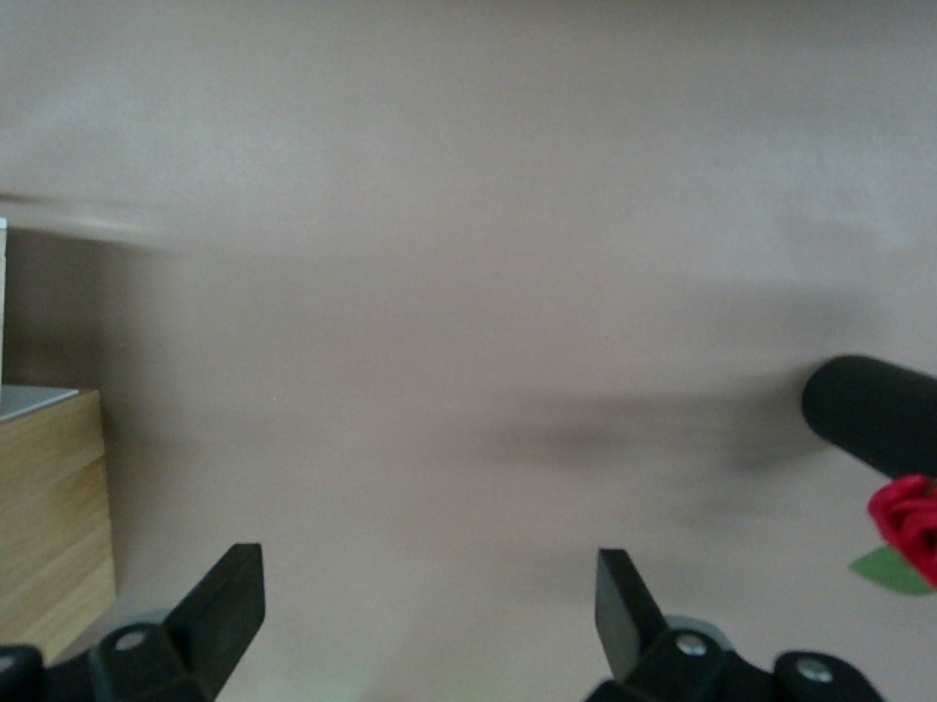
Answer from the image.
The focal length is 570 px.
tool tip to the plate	No plate visible
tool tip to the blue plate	Blue plate not visible
